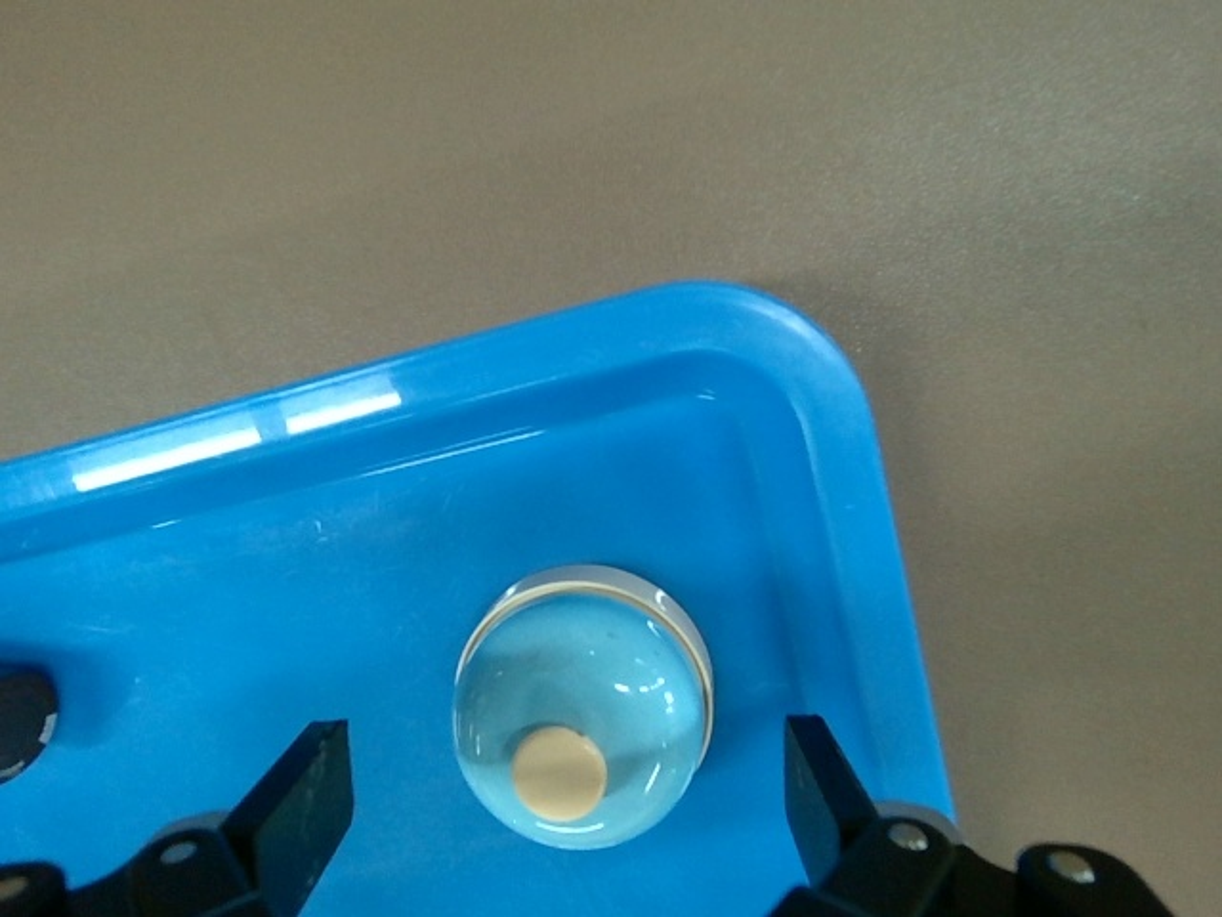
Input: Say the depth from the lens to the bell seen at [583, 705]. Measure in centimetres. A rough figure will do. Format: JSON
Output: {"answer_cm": 15}
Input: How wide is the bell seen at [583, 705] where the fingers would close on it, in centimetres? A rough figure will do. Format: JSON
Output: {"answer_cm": 6}
